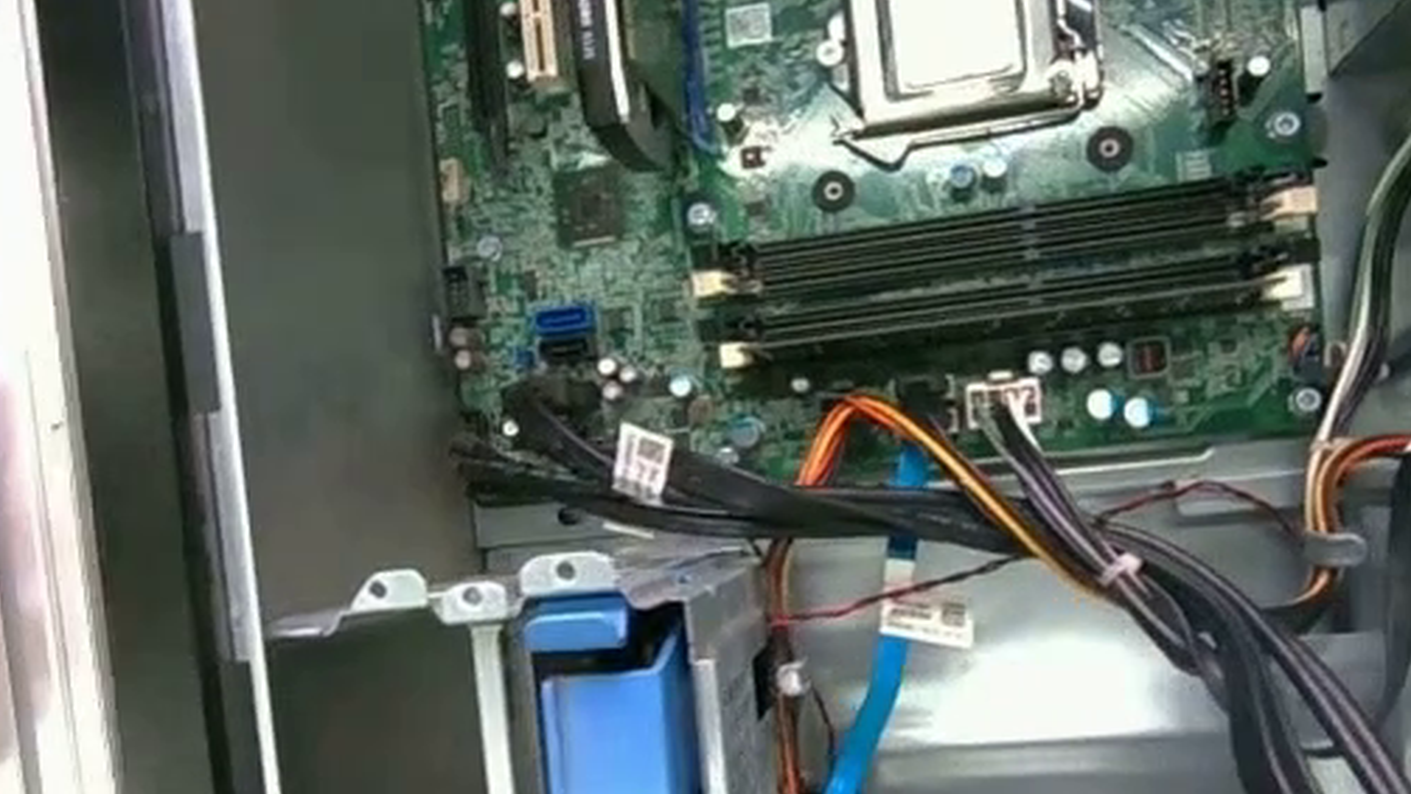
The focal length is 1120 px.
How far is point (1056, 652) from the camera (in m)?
0.331
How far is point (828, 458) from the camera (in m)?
0.284
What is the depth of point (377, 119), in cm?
30.5
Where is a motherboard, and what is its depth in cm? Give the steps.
Location: (941, 136)
Opposite edges: (439, 166), (1311, 166)
Apparent size = 1311 − 439 = 872 px
Actual size ≈ 24.5 cm
Depth = focal length × actual size / apparent size = 1120 × 24.5 / 872 = 31.5 cm
